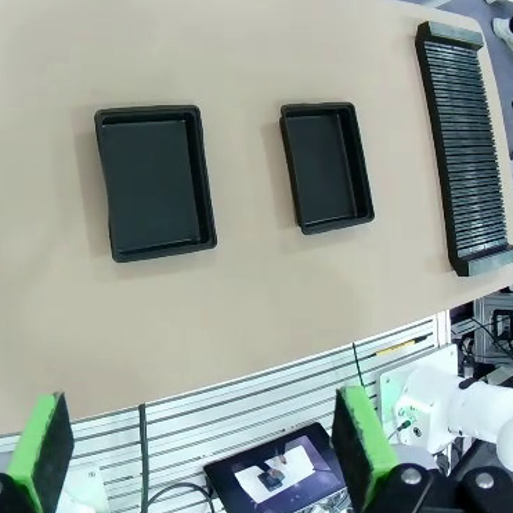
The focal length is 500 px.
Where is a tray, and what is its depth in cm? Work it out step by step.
Pixel: (151, 150)
Edge pixels: (105, 187), (206, 174)
Span in pixels = √((206 − 105)² + (187 − 174)²) = 102 px
Real span ≈ 13.1 cm
Depth = focal length × real span / span in pixels = 500 × 13.1 / 102 = 64.2 cm
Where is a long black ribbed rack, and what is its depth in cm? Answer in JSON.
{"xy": [480, 248], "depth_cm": 86.5}
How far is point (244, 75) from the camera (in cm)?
69.6
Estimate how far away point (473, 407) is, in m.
0.809
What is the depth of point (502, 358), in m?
1.937
